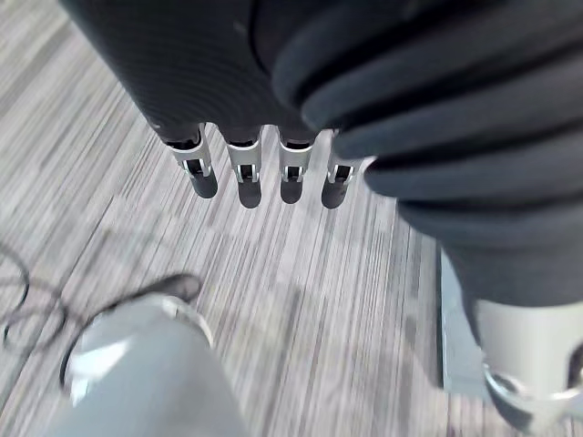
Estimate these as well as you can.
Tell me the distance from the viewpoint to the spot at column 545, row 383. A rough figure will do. 0.11 meters
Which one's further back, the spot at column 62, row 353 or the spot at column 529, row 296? the spot at column 62, row 353
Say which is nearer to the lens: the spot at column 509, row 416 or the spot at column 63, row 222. the spot at column 509, row 416
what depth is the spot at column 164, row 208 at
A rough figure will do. 0.61 meters
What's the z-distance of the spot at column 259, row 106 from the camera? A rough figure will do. 0.08 meters
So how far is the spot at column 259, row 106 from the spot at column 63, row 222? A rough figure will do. 0.68 meters
